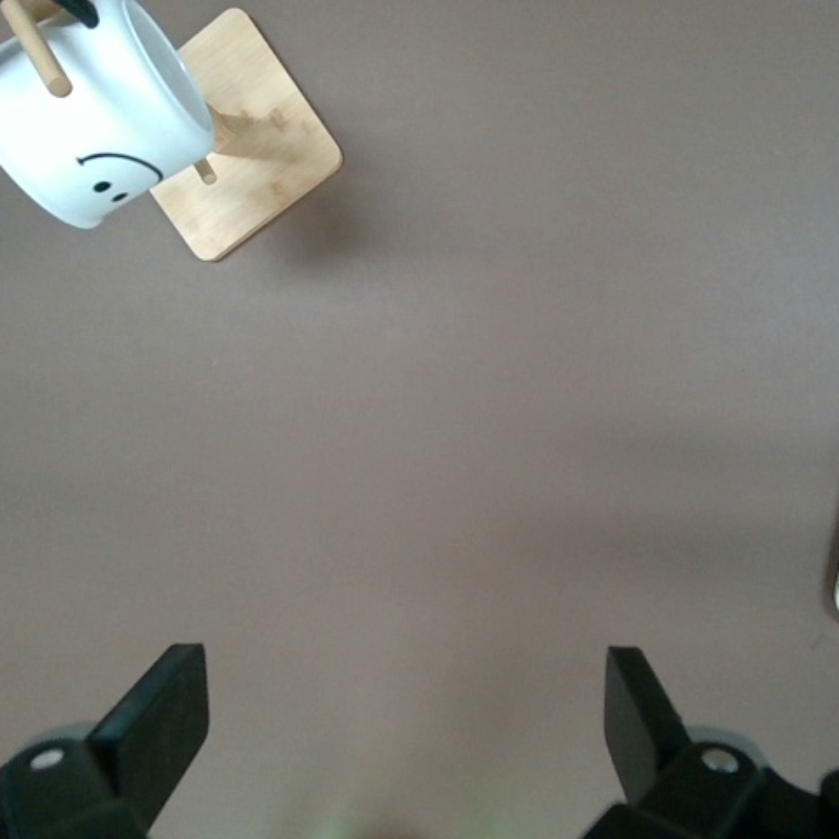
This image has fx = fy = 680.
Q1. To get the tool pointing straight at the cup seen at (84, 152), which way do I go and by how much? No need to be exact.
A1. Aligning the claw with the cup seen at (84, 152) in the gripper's own frame takes 17 cm to the left and 18 cm up.

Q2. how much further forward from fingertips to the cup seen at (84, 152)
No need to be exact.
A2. The axial distance from the jaws to the cup seen at (84, 152) is 18 cm.

